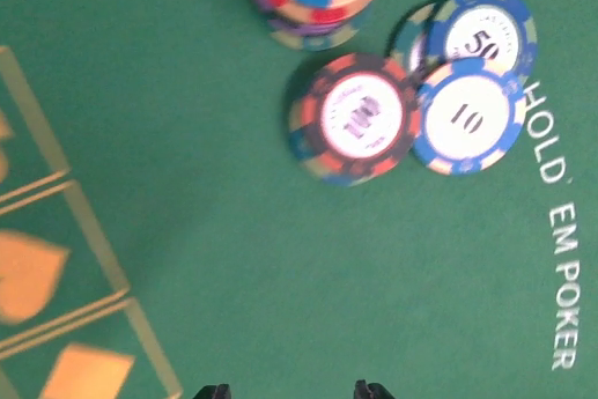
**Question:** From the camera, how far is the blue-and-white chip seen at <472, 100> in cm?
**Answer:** 15.3

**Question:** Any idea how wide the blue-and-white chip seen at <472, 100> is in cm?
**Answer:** 3.6

